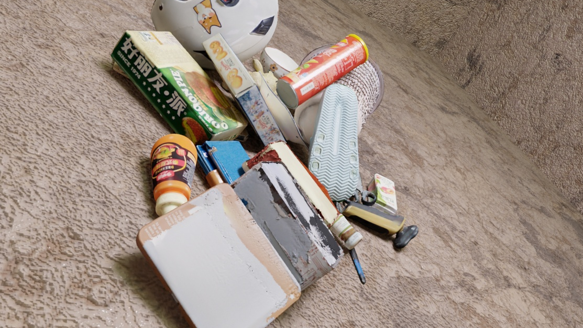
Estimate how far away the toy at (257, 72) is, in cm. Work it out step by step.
Edges: (221, 83), (276, 89)
Physical size ≈ 12.9 cm
Size in the image = √((276 - 221)² + (89 - 83)²) = 55 px
Focal length ≈ 480 px
Depth = focal length × physical size / size in the image = 480 × 12.9 / 55 = 112.6 cm
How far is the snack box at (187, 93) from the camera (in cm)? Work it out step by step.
Edges: (125, 30), (232, 139)
Physical size ≈ 27.2 cm
Size in the image = √((232 - 125)² + (139 - 30)²) = 153 px
Depth = focal length × physical size / size in the image = 480 × 27.2 / 153 = 85.3 cm
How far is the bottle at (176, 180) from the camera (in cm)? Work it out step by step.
Edges: (170, 134), (175, 208)
Physical size ≈ 10.6 cm
Size in the image = √((175 - 170)² + (208 - 134)²) = 74 px
Depth = focal length × physical size / size in the image = 480 × 10.6 / 74 = 68.8 cm
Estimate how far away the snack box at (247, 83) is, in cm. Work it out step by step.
Edges: (211, 37), (277, 141)
Physical size ≈ 23.9 cm
Size in the image = √((277 - 211)² + (141 - 37)²) = 123 px
Depth = focal length × physical size / size in the image = 480 × 23.9 / 123 = 93.3 cm
